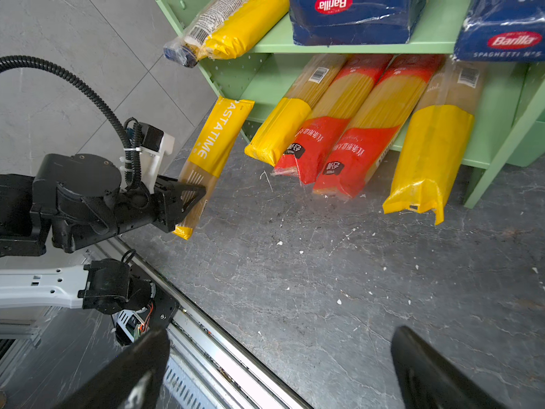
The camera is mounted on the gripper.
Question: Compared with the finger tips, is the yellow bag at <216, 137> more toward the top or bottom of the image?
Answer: top

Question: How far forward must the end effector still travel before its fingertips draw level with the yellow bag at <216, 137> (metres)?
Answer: 0.37m

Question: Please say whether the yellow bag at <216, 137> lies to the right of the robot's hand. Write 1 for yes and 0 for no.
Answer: 0

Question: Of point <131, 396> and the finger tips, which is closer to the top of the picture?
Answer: the finger tips

